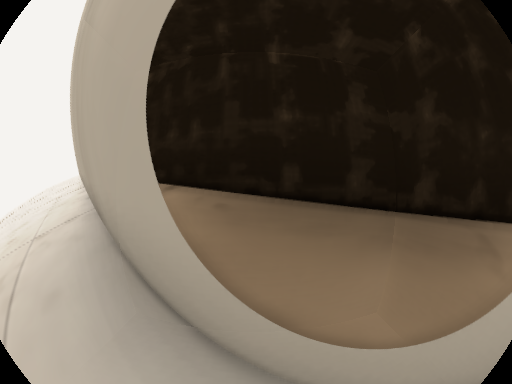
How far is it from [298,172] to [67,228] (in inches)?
8.92

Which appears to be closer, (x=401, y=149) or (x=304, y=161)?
(x=401, y=149)

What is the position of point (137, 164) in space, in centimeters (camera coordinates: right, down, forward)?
(-1.5, -0.4, 1.9)

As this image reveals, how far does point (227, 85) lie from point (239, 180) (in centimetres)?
7.7

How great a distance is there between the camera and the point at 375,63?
0.064 metres

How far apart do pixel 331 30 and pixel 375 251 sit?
0.396 feet

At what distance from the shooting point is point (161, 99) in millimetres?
169

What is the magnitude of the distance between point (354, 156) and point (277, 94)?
0.061 meters

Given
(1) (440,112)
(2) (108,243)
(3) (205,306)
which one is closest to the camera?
(3) (205,306)

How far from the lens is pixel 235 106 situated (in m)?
0.122

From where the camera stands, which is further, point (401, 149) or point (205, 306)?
point (401, 149)

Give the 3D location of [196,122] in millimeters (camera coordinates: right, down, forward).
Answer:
(-55, -64, 149)

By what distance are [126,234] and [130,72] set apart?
4.5cm

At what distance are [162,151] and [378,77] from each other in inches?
8.88

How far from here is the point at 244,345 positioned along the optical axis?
23 mm

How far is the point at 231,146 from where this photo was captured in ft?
0.449

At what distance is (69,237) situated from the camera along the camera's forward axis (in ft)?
0.293

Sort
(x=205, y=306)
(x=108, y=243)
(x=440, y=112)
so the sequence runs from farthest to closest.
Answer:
1. (x=108, y=243)
2. (x=440, y=112)
3. (x=205, y=306)

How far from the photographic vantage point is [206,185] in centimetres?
17.0

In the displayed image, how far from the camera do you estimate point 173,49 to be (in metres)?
0.134

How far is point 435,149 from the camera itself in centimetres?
6.1

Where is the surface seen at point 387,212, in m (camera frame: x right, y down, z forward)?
(0.080, 0.012, 0.087)
